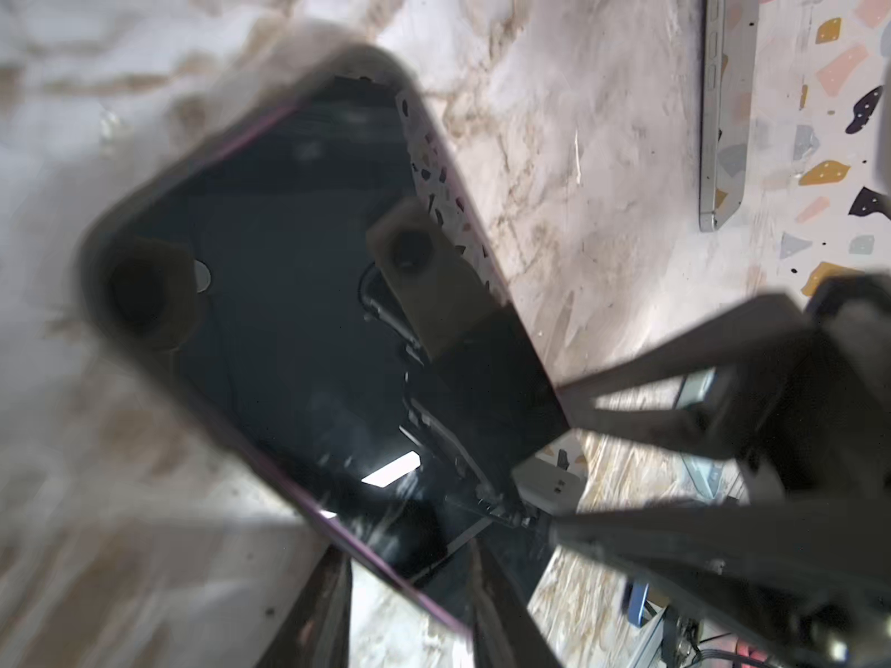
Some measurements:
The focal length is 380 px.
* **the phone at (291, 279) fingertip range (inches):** 2.8
